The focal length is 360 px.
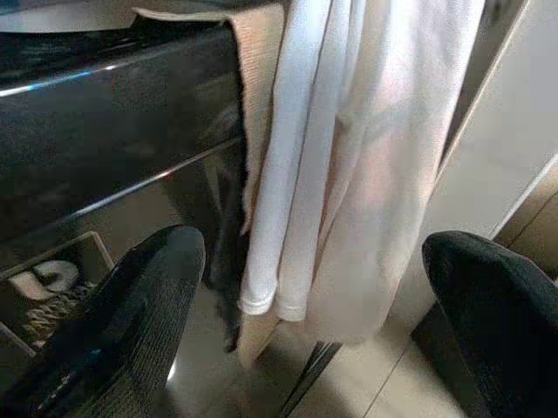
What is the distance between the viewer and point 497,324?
72 mm

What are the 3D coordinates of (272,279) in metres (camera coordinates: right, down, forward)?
(-0.007, 0.050, 0.251)

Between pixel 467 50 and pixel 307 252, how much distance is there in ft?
0.504

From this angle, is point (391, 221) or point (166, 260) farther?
point (391, 221)

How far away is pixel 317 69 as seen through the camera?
17.0 cm

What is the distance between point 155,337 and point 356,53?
16.0cm

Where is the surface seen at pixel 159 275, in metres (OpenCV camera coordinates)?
(-0.025, 0.014, 0.074)

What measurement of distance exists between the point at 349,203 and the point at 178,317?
18.3cm

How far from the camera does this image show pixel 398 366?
831 millimetres

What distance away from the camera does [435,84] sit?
0.655 feet

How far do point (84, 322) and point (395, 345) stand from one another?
0.880 meters

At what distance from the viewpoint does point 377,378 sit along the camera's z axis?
2.698 ft

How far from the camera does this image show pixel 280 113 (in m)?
0.176

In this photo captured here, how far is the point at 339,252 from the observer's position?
275 millimetres

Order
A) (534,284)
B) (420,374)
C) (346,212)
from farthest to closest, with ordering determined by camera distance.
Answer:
(420,374) > (346,212) > (534,284)

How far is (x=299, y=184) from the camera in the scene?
212 millimetres

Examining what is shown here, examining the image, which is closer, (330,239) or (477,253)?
(477,253)

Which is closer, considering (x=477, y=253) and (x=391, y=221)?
(x=477, y=253)

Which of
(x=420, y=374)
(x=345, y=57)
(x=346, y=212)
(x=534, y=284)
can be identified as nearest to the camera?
(x=534, y=284)

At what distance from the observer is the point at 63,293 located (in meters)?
0.153

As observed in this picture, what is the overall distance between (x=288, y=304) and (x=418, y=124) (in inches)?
6.42

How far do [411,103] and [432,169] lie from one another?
0.053 meters

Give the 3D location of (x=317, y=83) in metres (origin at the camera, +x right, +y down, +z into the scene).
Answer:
(0.018, -0.062, 0.174)
